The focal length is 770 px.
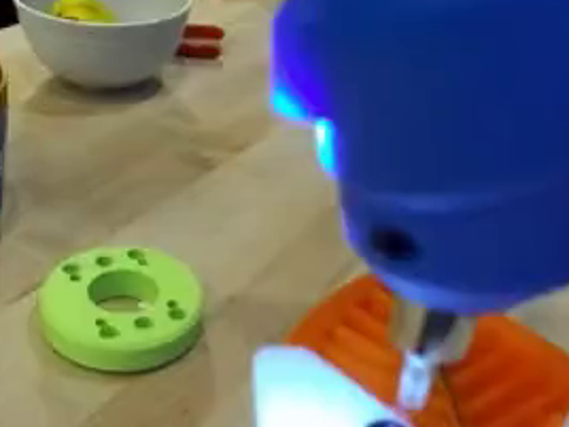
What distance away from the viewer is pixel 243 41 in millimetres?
804

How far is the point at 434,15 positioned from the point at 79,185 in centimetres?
46.4

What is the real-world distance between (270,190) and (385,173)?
0.45 meters

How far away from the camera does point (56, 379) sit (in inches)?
14.84

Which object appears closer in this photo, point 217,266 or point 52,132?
point 217,266

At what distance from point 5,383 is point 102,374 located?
0.05 metres

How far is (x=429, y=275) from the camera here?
0.400ft

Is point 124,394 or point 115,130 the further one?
point 115,130

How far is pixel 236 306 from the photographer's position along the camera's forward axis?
0.45m

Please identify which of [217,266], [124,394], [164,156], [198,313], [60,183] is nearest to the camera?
[124,394]

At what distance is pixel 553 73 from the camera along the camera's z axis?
9.7cm

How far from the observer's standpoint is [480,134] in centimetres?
10.4

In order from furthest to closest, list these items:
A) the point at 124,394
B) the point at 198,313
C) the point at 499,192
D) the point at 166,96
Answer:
the point at 166,96
the point at 198,313
the point at 124,394
the point at 499,192

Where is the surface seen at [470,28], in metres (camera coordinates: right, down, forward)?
(0.022, -0.022, 0.096)

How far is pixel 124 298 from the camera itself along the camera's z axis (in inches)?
16.91

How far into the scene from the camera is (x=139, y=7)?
705mm

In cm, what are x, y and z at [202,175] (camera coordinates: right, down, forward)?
(-6.1, -2.8, 56.7)

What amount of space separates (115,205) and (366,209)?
0.44 meters

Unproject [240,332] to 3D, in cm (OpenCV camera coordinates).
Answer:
(-2.4, 6.6, 42.6)

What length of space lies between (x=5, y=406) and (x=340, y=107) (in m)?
0.30

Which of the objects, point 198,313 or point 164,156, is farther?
point 164,156

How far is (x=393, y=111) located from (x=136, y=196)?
1.442ft

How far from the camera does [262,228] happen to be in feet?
1.70
